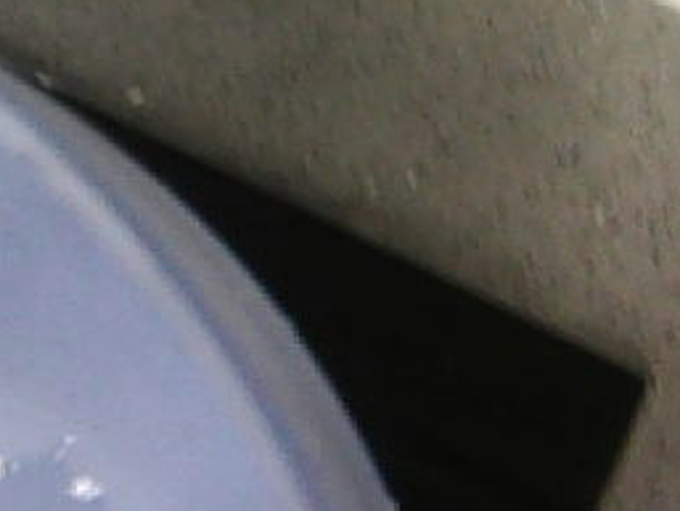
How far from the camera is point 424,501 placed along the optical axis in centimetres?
32.3

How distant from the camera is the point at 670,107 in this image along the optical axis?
0.369 metres

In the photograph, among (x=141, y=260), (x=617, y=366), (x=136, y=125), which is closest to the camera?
(x=141, y=260)

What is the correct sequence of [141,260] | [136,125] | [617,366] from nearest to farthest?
[141,260]
[617,366]
[136,125]

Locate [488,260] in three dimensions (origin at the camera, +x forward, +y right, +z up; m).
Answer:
(0.350, 0.040, -0.001)

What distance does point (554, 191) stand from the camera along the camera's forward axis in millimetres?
359

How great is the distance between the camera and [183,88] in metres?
0.367

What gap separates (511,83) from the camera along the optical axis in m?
0.370

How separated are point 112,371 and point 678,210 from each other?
244 millimetres

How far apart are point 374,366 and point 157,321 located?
0.636 ft

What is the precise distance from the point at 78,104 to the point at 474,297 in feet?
0.399

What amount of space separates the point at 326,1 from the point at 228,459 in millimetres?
253

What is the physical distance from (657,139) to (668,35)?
3.4 cm

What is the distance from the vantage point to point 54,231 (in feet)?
0.480

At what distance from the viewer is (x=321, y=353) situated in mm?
336

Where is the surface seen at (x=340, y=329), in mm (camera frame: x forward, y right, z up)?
(338, 0, -19)

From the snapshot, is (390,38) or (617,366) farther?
(390,38)

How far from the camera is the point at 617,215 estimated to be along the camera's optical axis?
35.7cm

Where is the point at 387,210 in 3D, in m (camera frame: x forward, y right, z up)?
(0.355, 0.013, 0.012)

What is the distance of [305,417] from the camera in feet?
0.449

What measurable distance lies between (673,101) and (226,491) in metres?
0.259

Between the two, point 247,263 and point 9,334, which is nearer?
point 9,334
